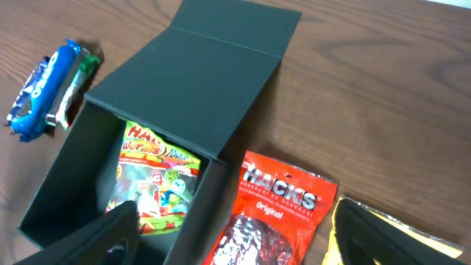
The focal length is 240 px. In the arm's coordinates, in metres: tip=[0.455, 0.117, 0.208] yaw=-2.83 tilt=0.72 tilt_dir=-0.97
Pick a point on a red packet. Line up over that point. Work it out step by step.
Red packet: at (283, 202)
Spot straight below the gripper: (273, 203)
Error right in the image ≈ 0.011 m
Error up in the image ≈ 0.002 m
Image right, in the arm's axes = (cos(yaw), sin(yaw)) = (cos(-2.83), sin(-2.83)) = (-0.952, -0.307)
Image up, in the arm's axes = (-sin(yaw), cos(yaw)) = (0.307, -0.952)
Move = error right × image right + error up × image up = 0.011 × (-0.952, -0.307) + 0.002 × (0.307, -0.952) = (-0.010, -0.005) m
New position = tip + move = (0.455, 0.117) + (-0.010, -0.005) = (0.445, 0.112) m
Distance to move = √((-0.010)² + (-0.005)²) = 0.011 m
Lined up to begin with (within 0.02 m)? 0.011 < 0.02, so yes
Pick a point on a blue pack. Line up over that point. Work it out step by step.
Blue pack: at (26, 122)
Spot straight below the gripper: (273, 203)
Error right in the image ≈ -0.388 m
Error up in the image ≈ 0.117 m
Image right, in the arm's axes = (cos(yaw), sin(yaw)) = (cos(-2.83), sin(-2.83)) = (-0.952, -0.307)
Image up, in the arm's axes = (-sin(yaw), cos(yaw)) = (0.307, -0.952)
Move = error right × image right + error up × image up = -0.388 × (-0.952, -0.307) + 0.117 × (0.307, -0.952) = (0.405, 0.008) m
New position = tip + move = (0.455, 0.117) + (0.405, 0.008) = (0.860, 0.125) m
Distance to move = √(0.405² + 0.008²) = 0.405 m
Lined up to begin with (within 0.02 m)? 0.405 ≥ 0.02, so no
